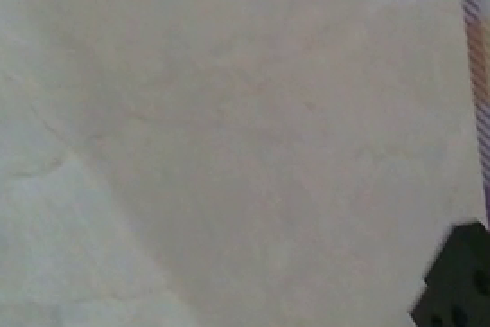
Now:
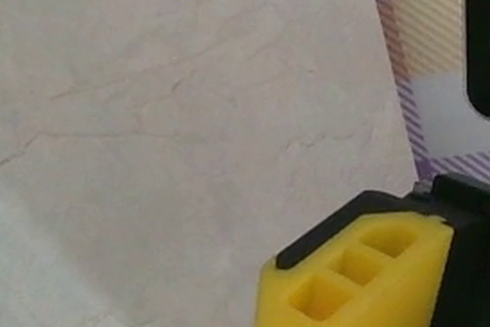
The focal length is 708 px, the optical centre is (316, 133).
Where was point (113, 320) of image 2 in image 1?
[173, 295]
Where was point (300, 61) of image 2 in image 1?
[381, 75]
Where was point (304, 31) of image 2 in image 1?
[389, 46]
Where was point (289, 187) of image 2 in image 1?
[355, 195]
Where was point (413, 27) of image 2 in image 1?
out of view
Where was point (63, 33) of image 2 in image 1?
[163, 26]
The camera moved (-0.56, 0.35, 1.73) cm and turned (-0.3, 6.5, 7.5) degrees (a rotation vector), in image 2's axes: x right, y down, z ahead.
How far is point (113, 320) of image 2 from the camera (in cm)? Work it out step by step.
Same point in image 1: (173, 295)
Lens distortion: small
Corrected for the turn = (173, 295) rotated by (0.3, -6.5, -7.5) degrees = (111, 319)
Disparity in x = 111 − 113 = -2 px, too small to triangulate
Estimated depth ≈ 32.0 cm
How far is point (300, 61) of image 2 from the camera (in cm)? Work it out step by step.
Same point in image 1: (381, 75)
Lens distortion: small
Corrected for the turn = (381, 75) rotated by (0.3, -6.5, -7.5) degrees = (292, 69)
Disparity in x = 292 − 300 = -8 px, too small to triangulate
Estimated depth ≈ 50.7 cm
